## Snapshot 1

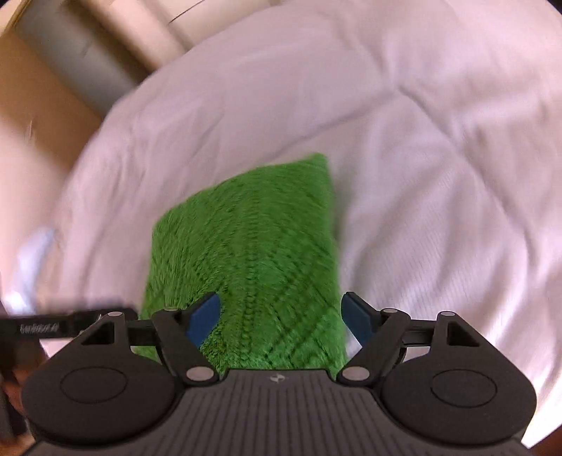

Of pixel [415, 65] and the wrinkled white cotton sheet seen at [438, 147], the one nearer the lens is the wrinkled white cotton sheet seen at [438, 147].
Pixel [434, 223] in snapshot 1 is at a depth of 17.1 cm.
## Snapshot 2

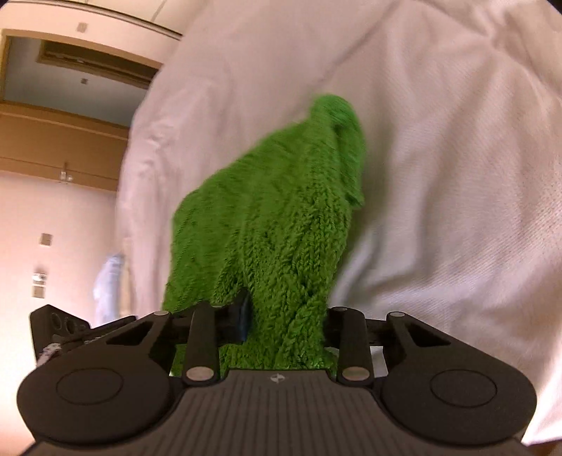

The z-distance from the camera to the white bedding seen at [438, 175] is 12.9 cm.
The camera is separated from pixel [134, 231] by 66.4 cm.
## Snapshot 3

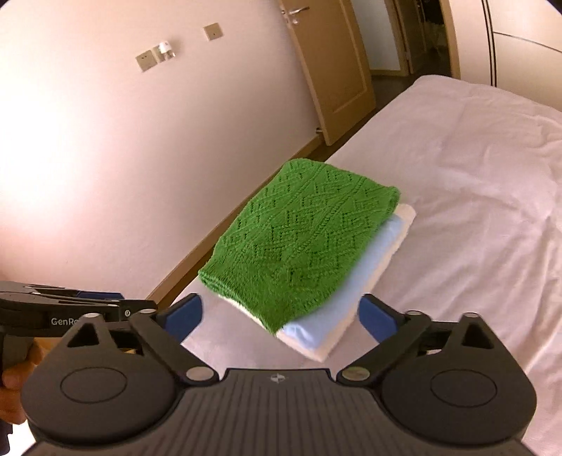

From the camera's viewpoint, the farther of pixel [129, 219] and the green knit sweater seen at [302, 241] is pixel [129, 219].
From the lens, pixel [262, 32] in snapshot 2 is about 33.8 cm away.
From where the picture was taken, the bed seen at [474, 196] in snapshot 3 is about 39.3 cm away.
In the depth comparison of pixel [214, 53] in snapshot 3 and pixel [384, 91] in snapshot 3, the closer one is pixel [214, 53] in snapshot 3.
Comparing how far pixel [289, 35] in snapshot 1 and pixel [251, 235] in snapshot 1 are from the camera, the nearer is pixel [251, 235] in snapshot 1.
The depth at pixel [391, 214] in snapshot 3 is 38.9 cm.
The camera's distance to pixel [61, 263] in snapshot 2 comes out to 134.0 cm.
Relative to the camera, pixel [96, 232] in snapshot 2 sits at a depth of 162.7 cm.
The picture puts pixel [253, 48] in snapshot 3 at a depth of 118.3 cm.
